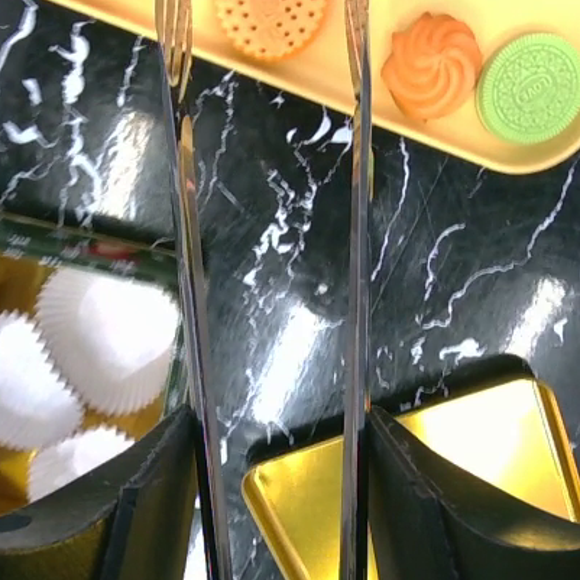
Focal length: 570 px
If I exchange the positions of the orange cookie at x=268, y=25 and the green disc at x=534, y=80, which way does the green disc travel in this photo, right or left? left
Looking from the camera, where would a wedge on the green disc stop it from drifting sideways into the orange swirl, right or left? left
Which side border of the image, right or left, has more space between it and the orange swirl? left
